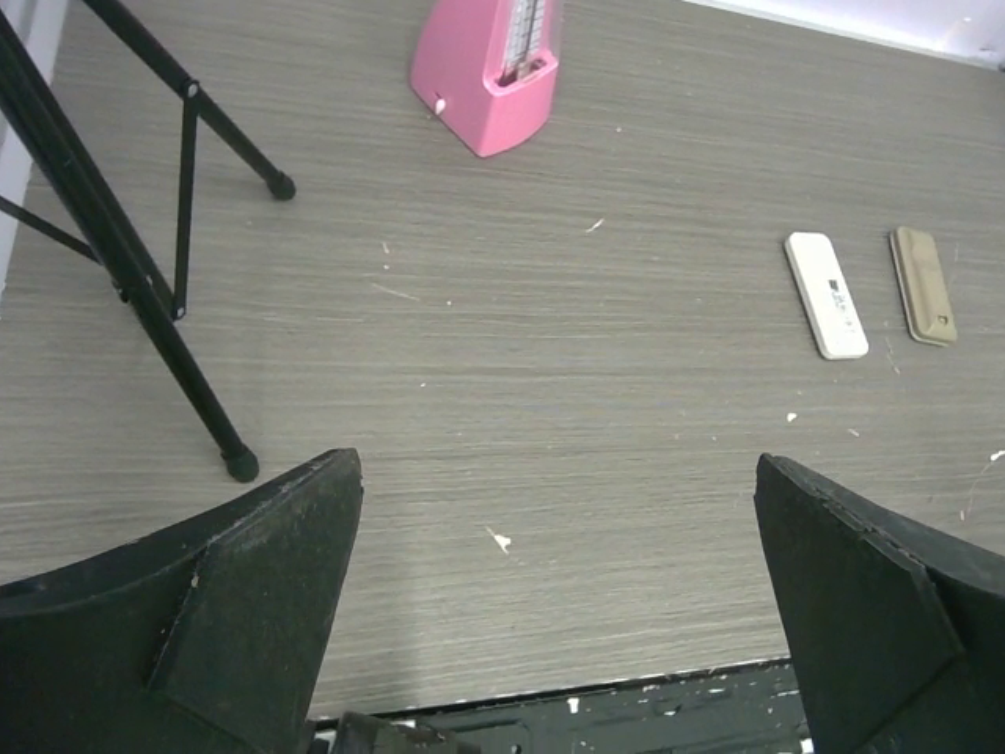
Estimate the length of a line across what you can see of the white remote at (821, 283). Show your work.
Actual size ~ 13.3 cm
Endpoints: (804, 232), (847, 359)
Size in pixels = sqrt((847 - 804)**2 + (359 - 232)**2) = 134 px
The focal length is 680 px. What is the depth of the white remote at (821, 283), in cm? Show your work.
Depth = focal length * actual size / size in pixels = 680 * 13.3 / 134 = 67.5 cm
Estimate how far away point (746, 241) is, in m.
0.660
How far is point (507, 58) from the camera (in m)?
0.544
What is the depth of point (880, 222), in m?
0.732
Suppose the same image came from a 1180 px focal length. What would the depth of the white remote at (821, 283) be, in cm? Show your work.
Depth = focal length * actual size / size in pixels = 1180 * 13.3 / 134 = 117.1 cm
